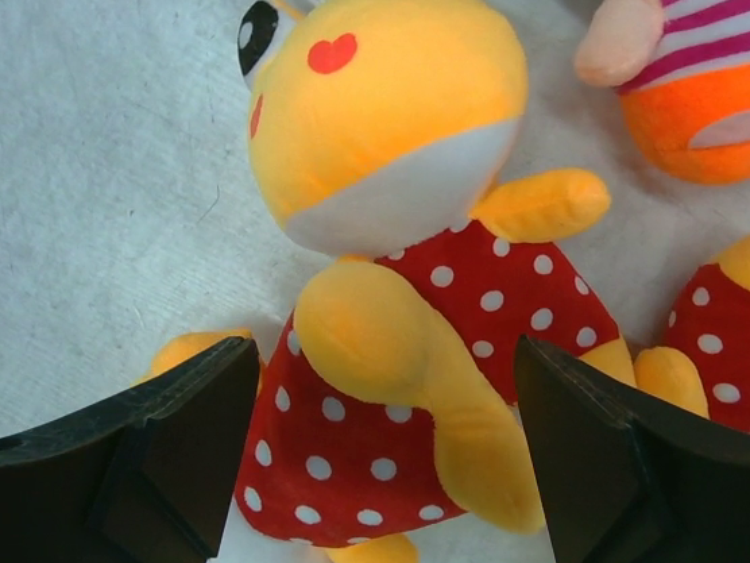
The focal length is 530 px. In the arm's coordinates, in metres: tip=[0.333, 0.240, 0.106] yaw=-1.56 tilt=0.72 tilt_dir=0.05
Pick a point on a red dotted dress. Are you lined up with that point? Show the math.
Red dotted dress: at (339, 471)
Spot straight below the gripper: (375, 340)
Gap right in the image ~ -0.011 m
Gap up in the image ~ -0.044 m
Image right, in the arm's axes = (cos(yaw), sin(yaw)) = (cos(-1.56), sin(-1.56)) = (0.011, -1.000)
Image up, in the arm's axes = (-sin(yaw), cos(yaw)) = (1.000, 0.011)
Move = gap right * image right + gap up * image up = -0.011 * (0.011, -1.000) + (-0.044) * (1.000, 0.011) = (-0.044, 0.011) m
New position = tip + move = (0.333, 0.240) + (-0.044, 0.011) = (0.289, 0.251) m
Length of the move = sqrt((-0.044)**2 + 0.011**2) = 0.045 m
Lined up (within 0.02 m)? 0.045 >= 0.02, so no
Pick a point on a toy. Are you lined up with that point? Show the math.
Toy: at (704, 38)
Spot straight below the gripper: (375, 340)
Gap right in the image ~ 0.106 m
Gap up in the image ~ 0.092 m
Image right, in the arm's axes = (cos(yaw), sin(yaw)) = (cos(-1.56), sin(-1.56)) = (0.011, -1.000)
Image up, in the arm's axes = (-sin(yaw), cos(yaw)) = (1.000, 0.011)
Move = gap right * image right + gap up * image up = 0.106 * (0.011, -1.000) + 0.092 * (1.000, 0.011) = (0.093, -0.105) m
New position = tip + move = (0.333, 0.240) + (0.093, -0.105) = (0.426, 0.135) m
Length of the move = sqrt(0.093**2 + (-0.105)**2) = 0.140 m
Lined up (within 0.02 m)? 0.140 >= 0.02, so no
